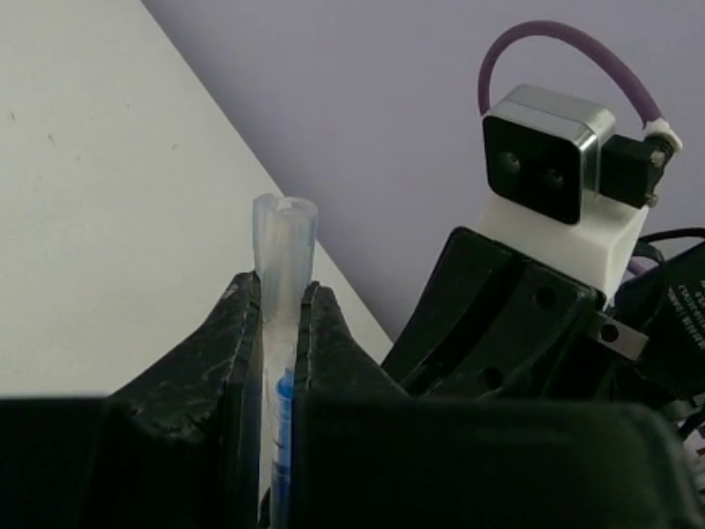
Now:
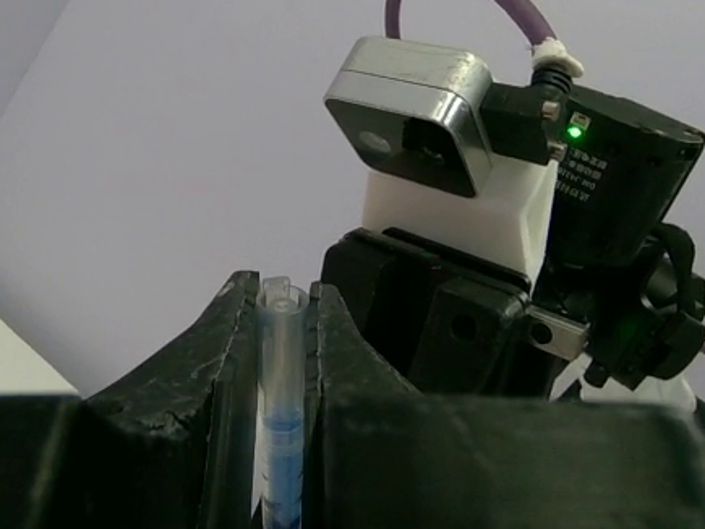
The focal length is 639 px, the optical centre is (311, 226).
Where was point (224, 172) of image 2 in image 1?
out of view
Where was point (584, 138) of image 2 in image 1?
moved
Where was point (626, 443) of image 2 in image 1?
on the gripper
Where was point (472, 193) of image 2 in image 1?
moved
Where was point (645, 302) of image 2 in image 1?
moved
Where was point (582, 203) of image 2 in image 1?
moved
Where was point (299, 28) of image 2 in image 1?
out of view
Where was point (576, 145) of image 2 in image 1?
moved
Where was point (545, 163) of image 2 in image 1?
moved
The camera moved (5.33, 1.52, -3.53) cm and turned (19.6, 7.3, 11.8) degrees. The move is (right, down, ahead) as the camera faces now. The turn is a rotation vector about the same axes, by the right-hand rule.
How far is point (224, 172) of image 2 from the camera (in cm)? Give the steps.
In image 1: out of view, so can't triangulate
Estimated depth ~ 80.2 cm
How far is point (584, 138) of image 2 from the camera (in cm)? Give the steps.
In image 1: it moved, so can't triangulate
Estimated depth ~ 22.0 cm
